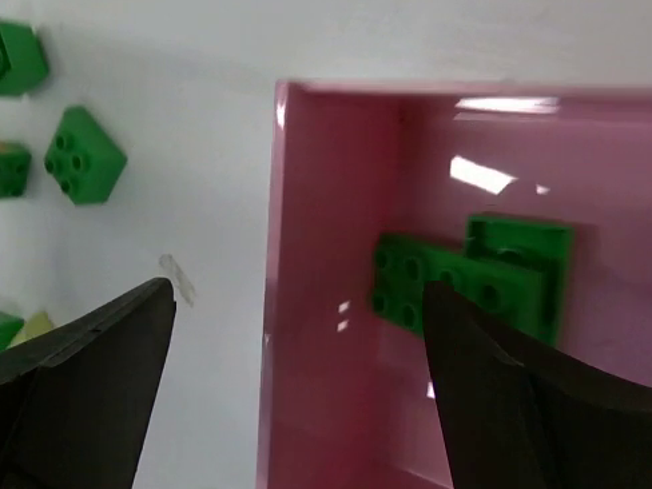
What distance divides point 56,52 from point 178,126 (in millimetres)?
104

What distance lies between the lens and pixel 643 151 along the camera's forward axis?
0.160 metres

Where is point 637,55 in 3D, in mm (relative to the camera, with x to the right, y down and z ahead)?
(94, -57, 156)

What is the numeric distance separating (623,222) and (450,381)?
0.292 ft

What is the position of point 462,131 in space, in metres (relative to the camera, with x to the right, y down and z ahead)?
(0.048, -0.040, 0.183)

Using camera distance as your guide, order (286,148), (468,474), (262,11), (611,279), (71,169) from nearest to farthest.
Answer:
1. (468,474)
2. (286,148)
3. (611,279)
4. (262,11)
5. (71,169)

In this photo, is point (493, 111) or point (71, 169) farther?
point (71, 169)

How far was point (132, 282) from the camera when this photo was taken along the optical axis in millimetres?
287

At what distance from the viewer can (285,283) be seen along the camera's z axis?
152 mm

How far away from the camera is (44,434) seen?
8.0 cm

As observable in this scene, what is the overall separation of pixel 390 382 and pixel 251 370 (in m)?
0.074

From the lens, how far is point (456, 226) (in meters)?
0.189

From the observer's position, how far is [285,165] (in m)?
0.142

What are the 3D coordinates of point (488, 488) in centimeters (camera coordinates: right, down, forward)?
(2.8, 4.3, 9.3)

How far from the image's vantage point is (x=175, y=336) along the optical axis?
10.88 inches

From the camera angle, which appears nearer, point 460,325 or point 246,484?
point 460,325

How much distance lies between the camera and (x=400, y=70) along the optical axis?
0.193 metres

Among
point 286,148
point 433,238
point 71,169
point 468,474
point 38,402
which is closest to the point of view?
point 38,402

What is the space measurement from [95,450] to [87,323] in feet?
0.079

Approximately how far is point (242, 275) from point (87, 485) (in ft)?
0.507

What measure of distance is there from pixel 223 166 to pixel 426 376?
12.8 cm

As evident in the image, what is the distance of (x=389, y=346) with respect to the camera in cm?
21.1

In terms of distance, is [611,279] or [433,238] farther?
[433,238]
